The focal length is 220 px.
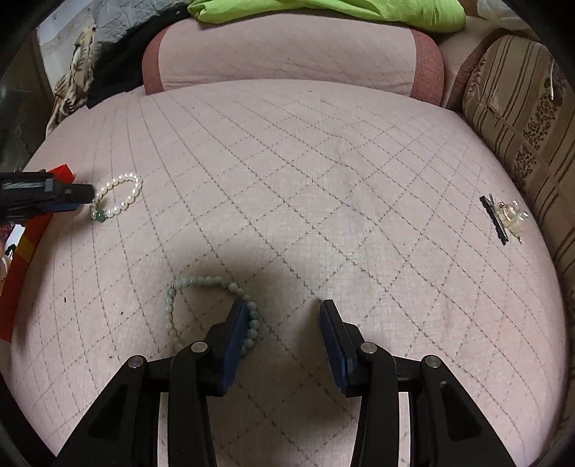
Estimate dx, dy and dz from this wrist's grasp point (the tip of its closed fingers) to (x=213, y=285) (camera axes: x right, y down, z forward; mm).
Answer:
(-47, -13, 7)

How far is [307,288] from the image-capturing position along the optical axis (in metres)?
0.134

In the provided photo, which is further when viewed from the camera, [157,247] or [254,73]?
[254,73]

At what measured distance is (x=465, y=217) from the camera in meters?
0.161

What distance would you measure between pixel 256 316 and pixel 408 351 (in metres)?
0.095

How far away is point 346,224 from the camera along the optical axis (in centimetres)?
15.8

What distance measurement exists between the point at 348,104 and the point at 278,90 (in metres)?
0.124

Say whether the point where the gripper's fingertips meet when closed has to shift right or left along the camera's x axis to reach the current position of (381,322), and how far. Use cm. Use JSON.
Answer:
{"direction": "right", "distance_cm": 5.7}

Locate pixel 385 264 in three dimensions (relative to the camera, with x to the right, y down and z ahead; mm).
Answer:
(69, 11, 140)

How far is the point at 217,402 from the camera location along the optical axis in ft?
0.317

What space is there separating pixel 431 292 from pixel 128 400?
17.2cm

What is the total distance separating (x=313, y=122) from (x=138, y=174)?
21.8 centimetres

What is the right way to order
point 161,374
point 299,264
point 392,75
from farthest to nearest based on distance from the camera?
point 392,75 > point 299,264 > point 161,374

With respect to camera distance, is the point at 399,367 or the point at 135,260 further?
the point at 135,260

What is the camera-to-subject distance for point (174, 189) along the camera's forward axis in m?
0.185

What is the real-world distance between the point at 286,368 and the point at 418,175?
21.5cm

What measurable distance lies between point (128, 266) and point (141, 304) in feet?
0.123

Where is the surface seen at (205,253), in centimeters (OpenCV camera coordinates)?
(-5.5, 0.4, 15.0)

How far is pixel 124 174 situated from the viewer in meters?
0.203

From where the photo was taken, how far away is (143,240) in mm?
156

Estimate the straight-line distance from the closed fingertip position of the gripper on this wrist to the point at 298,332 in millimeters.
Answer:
17

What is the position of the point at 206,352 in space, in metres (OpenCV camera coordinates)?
(-0.028, 0.038, 0.071)

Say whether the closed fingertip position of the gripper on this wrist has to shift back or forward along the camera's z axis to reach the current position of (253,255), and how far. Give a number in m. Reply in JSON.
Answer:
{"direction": "forward", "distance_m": 0.019}

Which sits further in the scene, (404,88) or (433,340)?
(404,88)

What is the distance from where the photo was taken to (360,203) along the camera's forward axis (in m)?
0.169

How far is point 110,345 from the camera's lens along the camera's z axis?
0.354 ft

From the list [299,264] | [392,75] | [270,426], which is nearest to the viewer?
[270,426]
